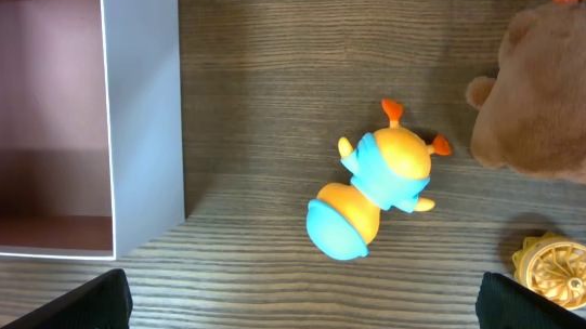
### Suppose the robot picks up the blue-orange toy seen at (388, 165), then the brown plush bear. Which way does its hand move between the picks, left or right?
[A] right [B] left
A

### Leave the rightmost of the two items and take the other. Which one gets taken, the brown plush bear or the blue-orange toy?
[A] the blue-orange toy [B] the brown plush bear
A

